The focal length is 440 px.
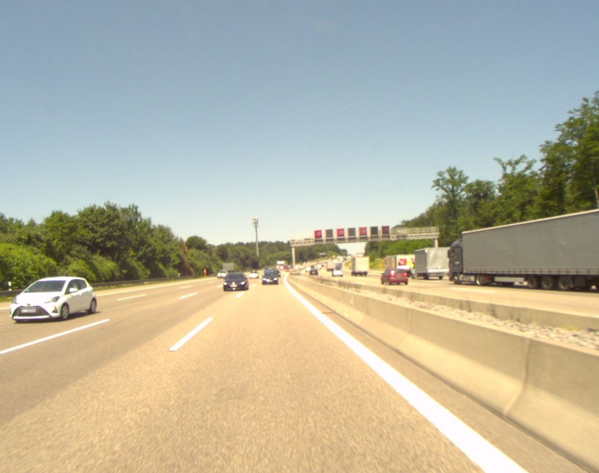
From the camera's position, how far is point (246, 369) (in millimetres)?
7239

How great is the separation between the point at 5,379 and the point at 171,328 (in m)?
6.06

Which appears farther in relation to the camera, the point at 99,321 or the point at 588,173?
the point at 588,173

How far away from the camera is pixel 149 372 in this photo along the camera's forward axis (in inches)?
280

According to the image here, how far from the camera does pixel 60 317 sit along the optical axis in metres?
13.8

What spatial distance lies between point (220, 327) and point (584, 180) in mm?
78943

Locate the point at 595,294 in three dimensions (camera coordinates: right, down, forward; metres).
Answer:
(14.26, 2.94, 22.82)

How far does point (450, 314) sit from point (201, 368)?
5914mm

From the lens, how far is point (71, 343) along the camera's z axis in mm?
10115

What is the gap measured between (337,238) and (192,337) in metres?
66.8

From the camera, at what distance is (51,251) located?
4652 centimetres

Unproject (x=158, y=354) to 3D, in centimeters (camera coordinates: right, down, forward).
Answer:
(-293, 243, 858)

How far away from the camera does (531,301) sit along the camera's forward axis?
64.3 ft

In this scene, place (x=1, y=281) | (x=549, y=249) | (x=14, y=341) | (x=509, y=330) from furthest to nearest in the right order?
1. (x=1, y=281)
2. (x=549, y=249)
3. (x=14, y=341)
4. (x=509, y=330)

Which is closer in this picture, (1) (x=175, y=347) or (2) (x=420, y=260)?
(1) (x=175, y=347)

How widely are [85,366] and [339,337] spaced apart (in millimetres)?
5680

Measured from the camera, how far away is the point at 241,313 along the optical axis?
16781 millimetres

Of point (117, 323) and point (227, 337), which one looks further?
point (117, 323)

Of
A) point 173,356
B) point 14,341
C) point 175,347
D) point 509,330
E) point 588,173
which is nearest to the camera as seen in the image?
point 509,330

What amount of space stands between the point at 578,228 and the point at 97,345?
23.6 metres

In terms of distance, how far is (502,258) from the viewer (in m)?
30.2

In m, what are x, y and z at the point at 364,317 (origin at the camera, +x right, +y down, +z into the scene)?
(1.59, 2.12, 11.33)

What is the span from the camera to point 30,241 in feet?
146
